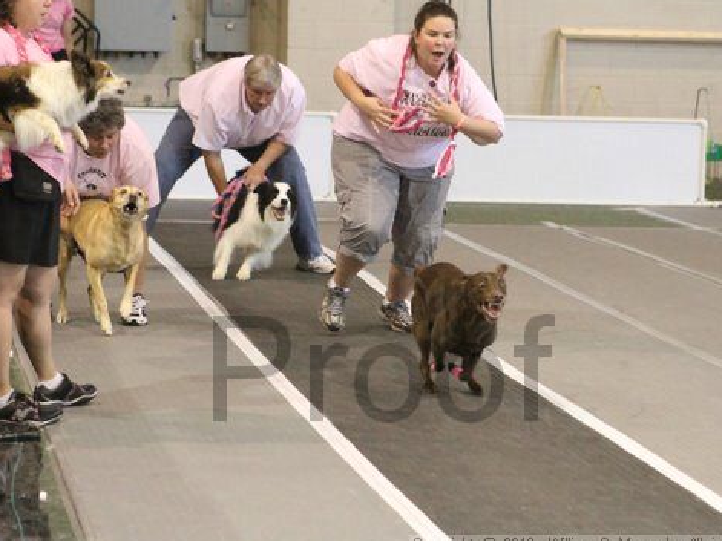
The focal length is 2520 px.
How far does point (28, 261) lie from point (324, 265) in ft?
20.9

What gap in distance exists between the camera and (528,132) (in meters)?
20.4

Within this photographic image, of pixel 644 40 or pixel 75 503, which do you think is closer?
pixel 75 503

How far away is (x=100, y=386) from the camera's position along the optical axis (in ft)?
31.4

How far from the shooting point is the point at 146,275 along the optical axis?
1385 cm

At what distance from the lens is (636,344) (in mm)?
11406

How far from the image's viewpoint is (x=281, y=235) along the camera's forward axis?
14.0 metres

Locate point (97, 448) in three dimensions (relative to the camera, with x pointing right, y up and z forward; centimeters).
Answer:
(-86, -58, 818)

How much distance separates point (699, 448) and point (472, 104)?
8.29 feet

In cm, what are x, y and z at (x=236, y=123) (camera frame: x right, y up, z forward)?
(-64, 76, 1299)

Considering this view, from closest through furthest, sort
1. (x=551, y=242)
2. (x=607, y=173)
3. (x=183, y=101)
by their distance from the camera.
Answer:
(x=183, y=101) < (x=551, y=242) < (x=607, y=173)

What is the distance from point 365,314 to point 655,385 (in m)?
2.35

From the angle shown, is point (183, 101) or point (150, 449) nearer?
point (150, 449)

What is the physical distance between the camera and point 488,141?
10.6 metres

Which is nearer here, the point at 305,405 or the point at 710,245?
the point at 305,405

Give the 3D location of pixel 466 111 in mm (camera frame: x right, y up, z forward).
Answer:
(449, 677, 10687)

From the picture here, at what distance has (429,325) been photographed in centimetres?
970

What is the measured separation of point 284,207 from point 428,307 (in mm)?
4196

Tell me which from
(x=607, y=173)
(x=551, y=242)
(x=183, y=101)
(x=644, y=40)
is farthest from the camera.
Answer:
(x=644, y=40)

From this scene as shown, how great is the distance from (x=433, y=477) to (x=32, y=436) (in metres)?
1.37

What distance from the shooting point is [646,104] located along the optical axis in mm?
25744

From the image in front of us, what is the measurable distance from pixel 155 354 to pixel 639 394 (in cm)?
210

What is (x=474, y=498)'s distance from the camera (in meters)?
7.52
